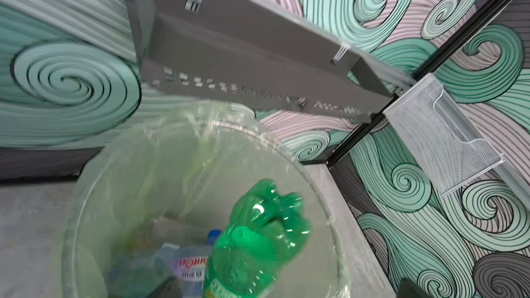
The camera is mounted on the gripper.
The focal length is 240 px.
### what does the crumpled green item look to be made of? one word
Plastic

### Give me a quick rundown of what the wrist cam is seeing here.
A translucent, lined bin stands on a grey surface with a crumpled green plastic bottle at its mouth and other litter, including a clear bottle with a blue cap, further down. Behind it is a wall or panel covered in teal, pink and grey swirls. A dark grey perforated metal piece hangs over the top of the view, with a white mesh-like part off to the right.

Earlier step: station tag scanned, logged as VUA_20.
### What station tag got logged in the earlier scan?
VUA_20

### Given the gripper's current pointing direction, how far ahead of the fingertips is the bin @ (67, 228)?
6.1 cm

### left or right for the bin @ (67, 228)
left

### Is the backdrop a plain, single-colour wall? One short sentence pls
No, it's covered in a multicoloured swirl pattern.

